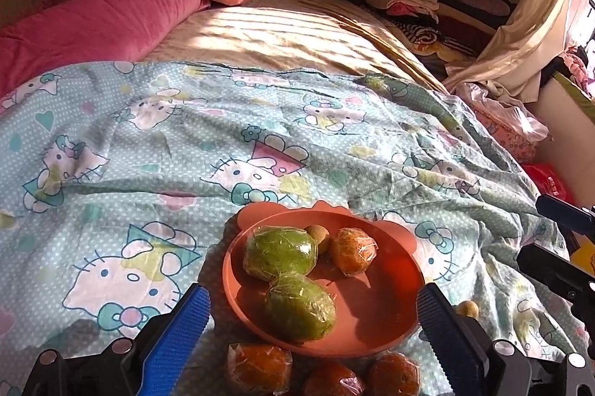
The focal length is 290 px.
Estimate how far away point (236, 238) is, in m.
0.222
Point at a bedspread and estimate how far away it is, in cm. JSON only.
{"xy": [82, 208], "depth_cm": 21.0}
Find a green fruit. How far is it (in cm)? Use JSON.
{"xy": [300, 308], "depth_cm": 17.5}
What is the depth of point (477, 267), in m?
0.273
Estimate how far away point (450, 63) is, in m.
1.321
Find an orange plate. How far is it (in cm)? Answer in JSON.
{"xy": [376, 303], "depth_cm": 22.7}
